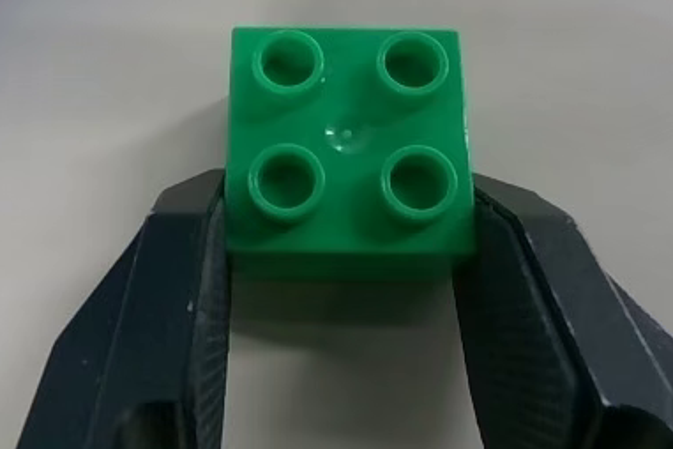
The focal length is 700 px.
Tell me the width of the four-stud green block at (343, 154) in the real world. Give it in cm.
3 centimetres.

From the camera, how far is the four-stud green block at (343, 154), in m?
0.09 metres.

